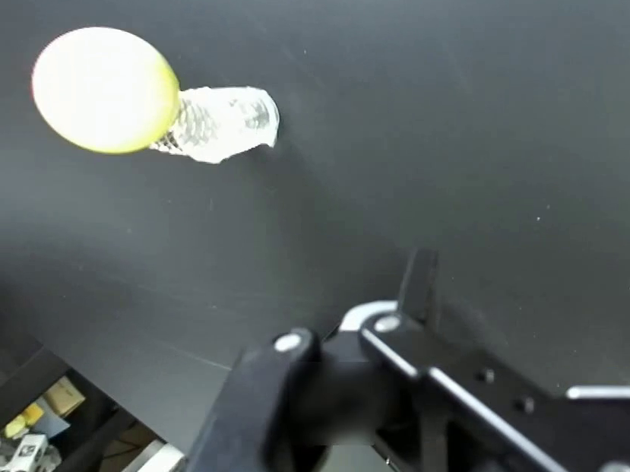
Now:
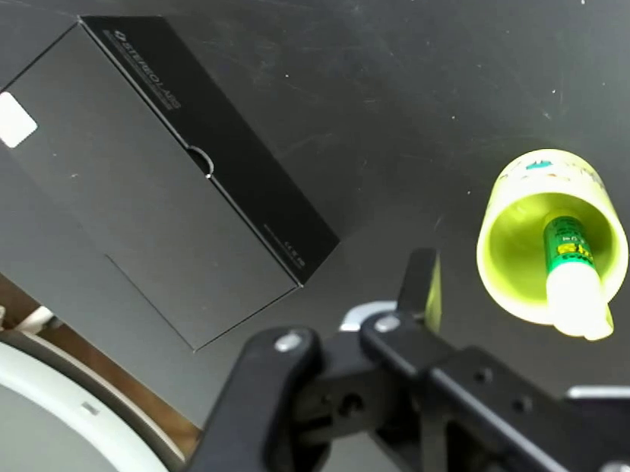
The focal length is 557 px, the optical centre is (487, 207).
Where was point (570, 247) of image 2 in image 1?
out of view
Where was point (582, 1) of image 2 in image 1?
out of view
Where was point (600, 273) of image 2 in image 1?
out of view
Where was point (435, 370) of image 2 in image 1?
on the gripper
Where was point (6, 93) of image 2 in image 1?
hidden
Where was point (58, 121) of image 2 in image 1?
hidden
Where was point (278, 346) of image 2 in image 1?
on the gripper
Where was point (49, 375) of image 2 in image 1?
out of view
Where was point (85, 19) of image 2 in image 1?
hidden
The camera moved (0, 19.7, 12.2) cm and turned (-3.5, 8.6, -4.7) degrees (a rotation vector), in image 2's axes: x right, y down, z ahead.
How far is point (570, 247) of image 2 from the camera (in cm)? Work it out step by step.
Same point in image 1: out of view, so can't triangulate
Estimated depth ≈ 34.1 cm
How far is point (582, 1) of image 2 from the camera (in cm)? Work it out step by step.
Same point in image 1: out of view, so can't triangulate
Estimated depth ≈ 36.4 cm
